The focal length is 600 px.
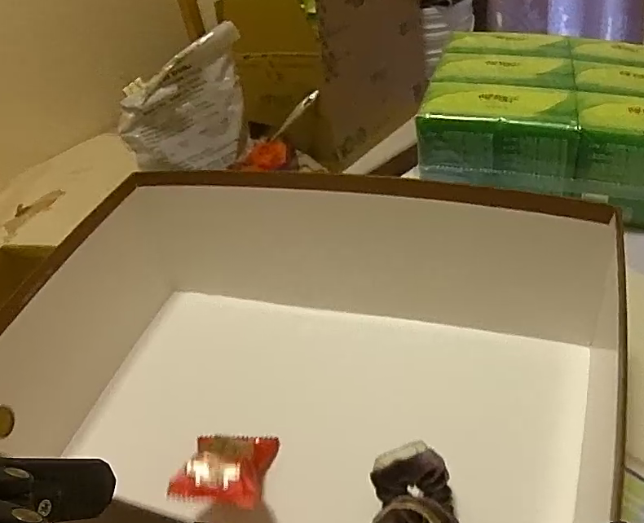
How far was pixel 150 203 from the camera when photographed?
0.447 meters

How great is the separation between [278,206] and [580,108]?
0.858 feet

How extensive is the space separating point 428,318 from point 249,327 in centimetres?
13.3

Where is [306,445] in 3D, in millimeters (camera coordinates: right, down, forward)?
(-10, 111, 360)

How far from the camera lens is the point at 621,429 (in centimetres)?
20.7

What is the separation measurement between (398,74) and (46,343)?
117.2 centimetres

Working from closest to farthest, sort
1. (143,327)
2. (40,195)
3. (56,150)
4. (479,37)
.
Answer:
(143,327), (479,37), (40,195), (56,150)

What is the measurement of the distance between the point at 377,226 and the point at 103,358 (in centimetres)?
21.6

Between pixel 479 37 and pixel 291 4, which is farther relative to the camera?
pixel 291 4

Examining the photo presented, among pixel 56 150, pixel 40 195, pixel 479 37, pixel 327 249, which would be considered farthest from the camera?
pixel 56 150

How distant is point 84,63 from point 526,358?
1516 millimetres

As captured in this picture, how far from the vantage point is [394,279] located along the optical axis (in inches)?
16.33

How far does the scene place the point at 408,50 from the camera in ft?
4.532

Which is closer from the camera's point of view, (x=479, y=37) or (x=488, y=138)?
(x=488, y=138)

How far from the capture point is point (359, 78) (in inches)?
49.55

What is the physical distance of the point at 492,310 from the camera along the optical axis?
0.399m

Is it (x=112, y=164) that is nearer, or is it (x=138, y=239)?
(x=138, y=239)

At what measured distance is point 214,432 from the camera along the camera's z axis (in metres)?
0.378

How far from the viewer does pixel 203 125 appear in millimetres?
1166

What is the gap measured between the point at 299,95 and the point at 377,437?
96.5 cm

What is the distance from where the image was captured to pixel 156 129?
1135 mm

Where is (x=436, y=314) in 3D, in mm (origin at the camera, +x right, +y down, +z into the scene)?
(79, 36, 418)

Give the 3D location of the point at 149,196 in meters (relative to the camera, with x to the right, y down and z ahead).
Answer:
(-0.128, -0.051, 0.443)
